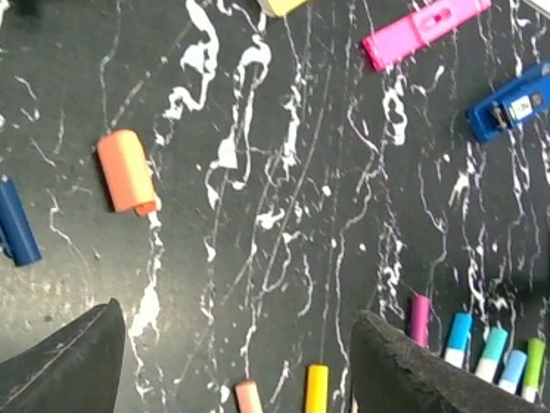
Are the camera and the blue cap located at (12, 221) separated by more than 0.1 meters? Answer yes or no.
yes
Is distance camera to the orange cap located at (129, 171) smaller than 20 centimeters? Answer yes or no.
no
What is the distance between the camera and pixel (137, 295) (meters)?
0.309 meters
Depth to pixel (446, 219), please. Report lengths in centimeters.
47.0 centimeters
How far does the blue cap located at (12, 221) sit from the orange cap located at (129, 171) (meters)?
0.063 meters
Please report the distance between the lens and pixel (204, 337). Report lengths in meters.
0.328 meters
